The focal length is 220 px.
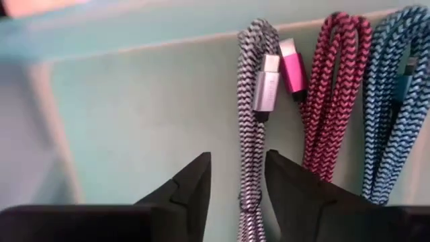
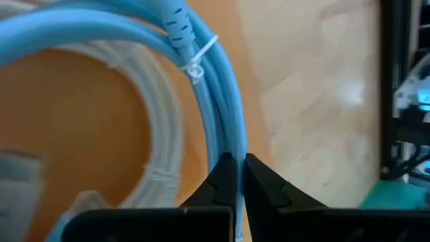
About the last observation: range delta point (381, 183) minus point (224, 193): 14.7 in
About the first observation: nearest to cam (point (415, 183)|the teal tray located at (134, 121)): point (415, 183)
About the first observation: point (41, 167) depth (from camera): 7.0 in
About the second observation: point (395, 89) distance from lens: 14.5 in
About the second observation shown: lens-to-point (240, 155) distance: 3.7 in
